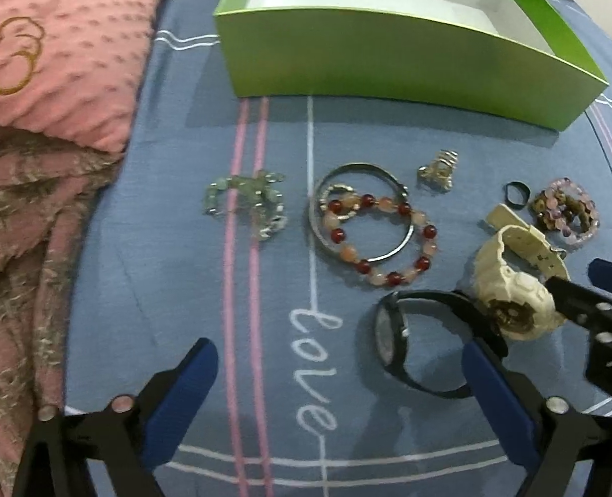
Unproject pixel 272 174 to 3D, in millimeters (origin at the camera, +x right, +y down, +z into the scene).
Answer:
(-20, -43, 177)

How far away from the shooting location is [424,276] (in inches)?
6.22

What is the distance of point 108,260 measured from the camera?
16.4cm

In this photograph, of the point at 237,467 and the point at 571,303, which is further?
the point at 237,467

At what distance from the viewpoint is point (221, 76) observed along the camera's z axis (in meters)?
0.205

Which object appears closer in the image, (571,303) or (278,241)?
(571,303)

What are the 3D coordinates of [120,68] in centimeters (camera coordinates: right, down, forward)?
(-13.5, -12.6, 16.1)

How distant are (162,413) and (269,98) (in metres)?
0.195

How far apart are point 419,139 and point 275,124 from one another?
95mm

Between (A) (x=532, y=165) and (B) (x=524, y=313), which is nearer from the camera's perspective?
(B) (x=524, y=313)

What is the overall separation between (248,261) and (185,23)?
0.843 ft

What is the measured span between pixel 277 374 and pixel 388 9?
1.055 feet

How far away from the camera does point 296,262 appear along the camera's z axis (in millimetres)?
163

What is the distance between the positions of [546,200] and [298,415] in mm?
203

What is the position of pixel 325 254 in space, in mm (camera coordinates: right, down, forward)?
(10, 3, 163)

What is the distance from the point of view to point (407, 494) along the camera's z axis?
12.2cm

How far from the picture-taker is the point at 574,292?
0.343 feet

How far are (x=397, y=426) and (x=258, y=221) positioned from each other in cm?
13.3

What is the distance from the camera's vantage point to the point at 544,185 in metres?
0.173

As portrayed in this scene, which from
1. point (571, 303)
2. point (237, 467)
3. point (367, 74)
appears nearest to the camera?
point (571, 303)

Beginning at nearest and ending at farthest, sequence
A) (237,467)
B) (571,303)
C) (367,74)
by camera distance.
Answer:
1. (571,303)
2. (237,467)
3. (367,74)

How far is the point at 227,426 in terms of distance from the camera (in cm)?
13.8

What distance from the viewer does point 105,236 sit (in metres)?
0.167
